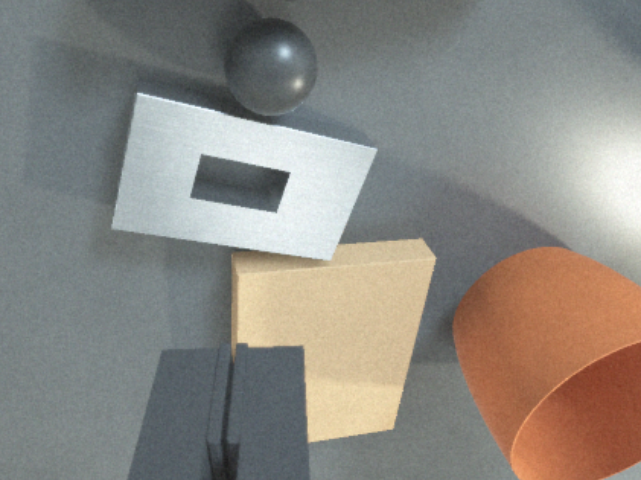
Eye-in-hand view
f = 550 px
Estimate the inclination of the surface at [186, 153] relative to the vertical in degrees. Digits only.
90

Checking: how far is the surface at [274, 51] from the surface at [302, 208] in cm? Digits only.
8.4

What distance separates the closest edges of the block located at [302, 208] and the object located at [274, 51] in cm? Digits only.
0.4

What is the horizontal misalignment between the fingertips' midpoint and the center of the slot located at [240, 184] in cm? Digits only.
5.6

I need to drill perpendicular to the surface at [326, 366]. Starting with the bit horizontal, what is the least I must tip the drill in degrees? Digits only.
90

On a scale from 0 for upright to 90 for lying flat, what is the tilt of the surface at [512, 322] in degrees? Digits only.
6

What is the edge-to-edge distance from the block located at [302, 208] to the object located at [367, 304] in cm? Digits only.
0.4

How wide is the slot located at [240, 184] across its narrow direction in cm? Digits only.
2.3

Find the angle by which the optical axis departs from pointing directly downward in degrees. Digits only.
37

